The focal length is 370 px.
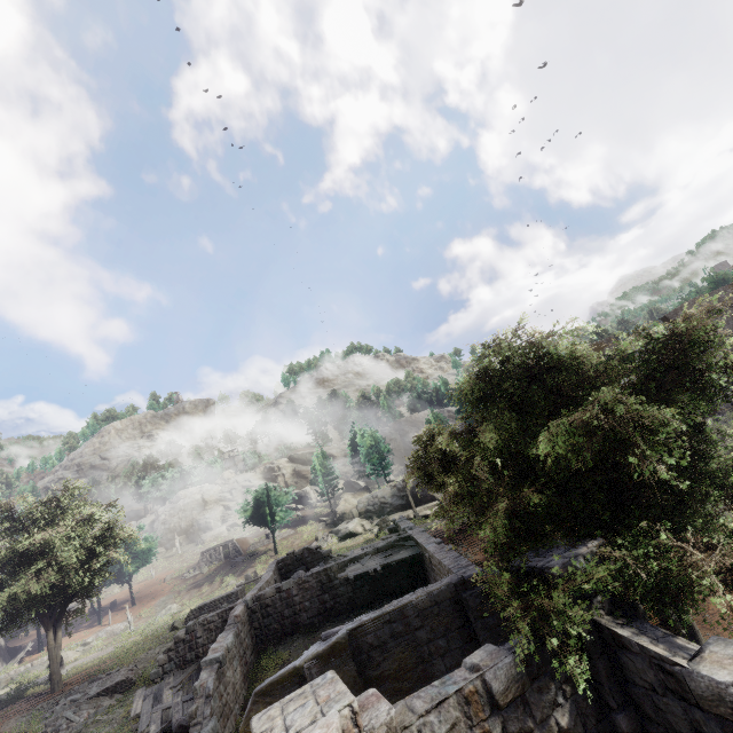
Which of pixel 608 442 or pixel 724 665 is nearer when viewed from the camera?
pixel 724 665

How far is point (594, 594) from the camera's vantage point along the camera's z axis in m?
6.16

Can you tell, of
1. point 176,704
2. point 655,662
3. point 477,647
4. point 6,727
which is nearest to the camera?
point 655,662

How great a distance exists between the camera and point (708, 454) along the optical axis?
9172mm

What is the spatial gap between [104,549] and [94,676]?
6.52 m

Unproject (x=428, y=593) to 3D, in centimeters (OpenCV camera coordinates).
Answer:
(189, 690, 1112)

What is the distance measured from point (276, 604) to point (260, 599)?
2.83ft

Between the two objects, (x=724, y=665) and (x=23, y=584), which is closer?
(x=724, y=665)

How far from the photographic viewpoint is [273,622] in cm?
1875

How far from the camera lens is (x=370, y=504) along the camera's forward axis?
4928 cm

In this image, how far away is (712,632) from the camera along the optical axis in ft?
35.7

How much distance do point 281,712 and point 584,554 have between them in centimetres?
538

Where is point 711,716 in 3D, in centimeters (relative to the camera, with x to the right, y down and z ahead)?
(430, 436, 456)

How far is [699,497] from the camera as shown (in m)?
6.96

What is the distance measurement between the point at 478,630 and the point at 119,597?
213ft

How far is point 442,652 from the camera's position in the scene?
10.7m

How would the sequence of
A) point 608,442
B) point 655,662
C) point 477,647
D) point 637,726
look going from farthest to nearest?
point 477,647 → point 608,442 → point 637,726 → point 655,662

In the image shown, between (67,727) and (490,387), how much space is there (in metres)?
23.6

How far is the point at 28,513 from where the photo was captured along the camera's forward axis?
2138 cm

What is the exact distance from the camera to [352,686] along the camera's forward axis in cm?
999

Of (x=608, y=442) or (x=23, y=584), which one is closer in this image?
(x=608, y=442)

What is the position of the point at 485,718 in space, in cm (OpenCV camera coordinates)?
(170, 504, 525)

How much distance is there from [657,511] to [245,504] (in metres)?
47.4
